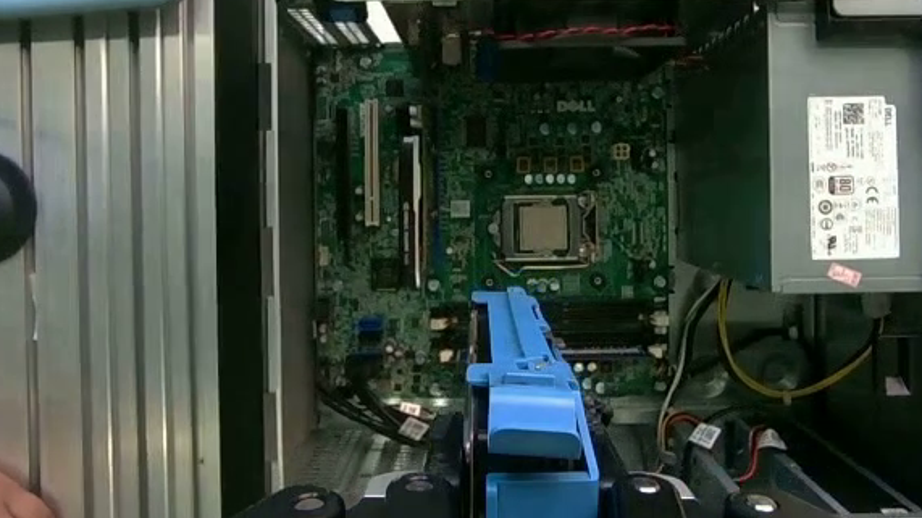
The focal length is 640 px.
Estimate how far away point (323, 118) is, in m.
0.442
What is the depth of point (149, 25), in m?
0.458
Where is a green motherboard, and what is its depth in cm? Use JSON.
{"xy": [465, 181], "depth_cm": 44.2}
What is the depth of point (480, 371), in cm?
15.5
